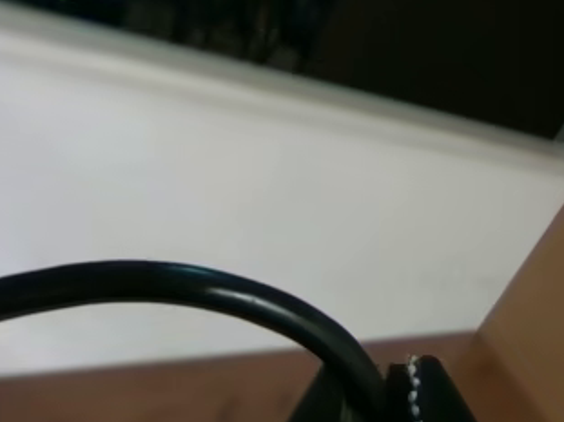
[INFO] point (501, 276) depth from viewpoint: 100.9 centimetres.
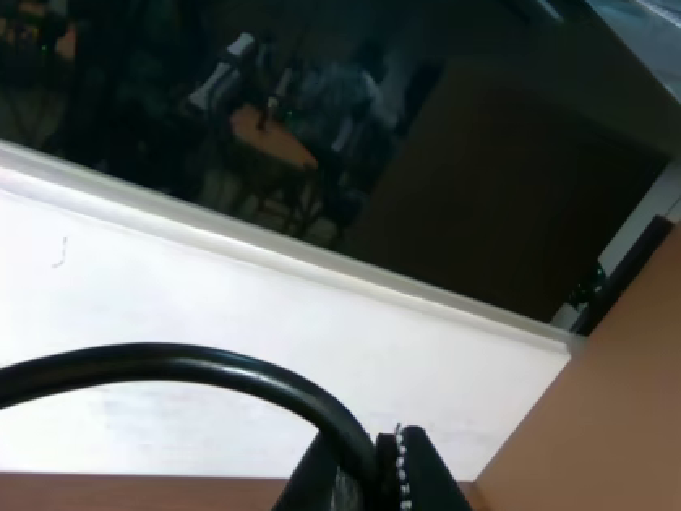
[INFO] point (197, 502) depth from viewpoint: 73.2 centimetres.
